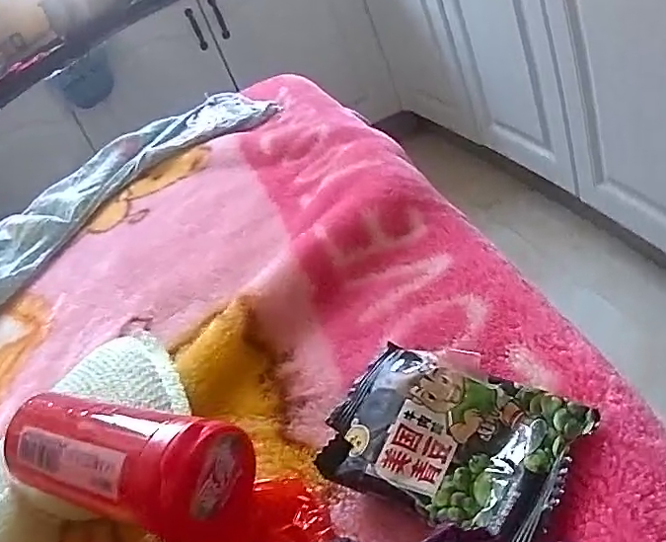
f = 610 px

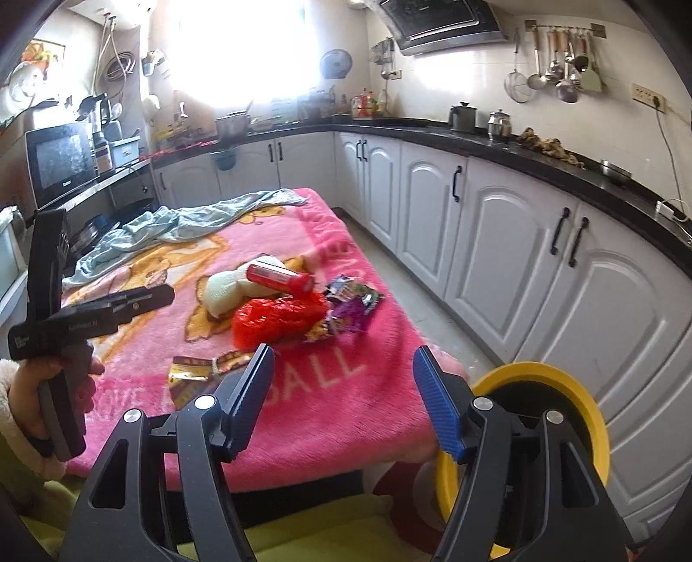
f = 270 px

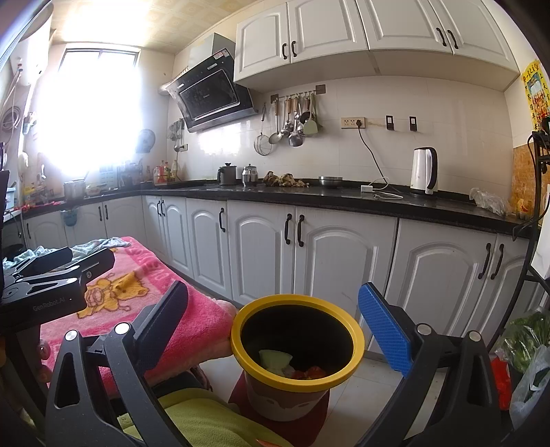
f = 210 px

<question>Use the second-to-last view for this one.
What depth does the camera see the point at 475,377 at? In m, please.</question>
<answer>It's about 0.851 metres away.</answer>
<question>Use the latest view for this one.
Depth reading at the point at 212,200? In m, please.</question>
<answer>Roughly 1.109 metres.</answer>
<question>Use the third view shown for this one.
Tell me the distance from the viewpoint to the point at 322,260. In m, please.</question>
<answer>It's 0.801 metres away.</answer>
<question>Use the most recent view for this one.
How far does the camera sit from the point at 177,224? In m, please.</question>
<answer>1.399 metres.</answer>
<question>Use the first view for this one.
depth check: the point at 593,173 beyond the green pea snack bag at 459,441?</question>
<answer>yep</answer>
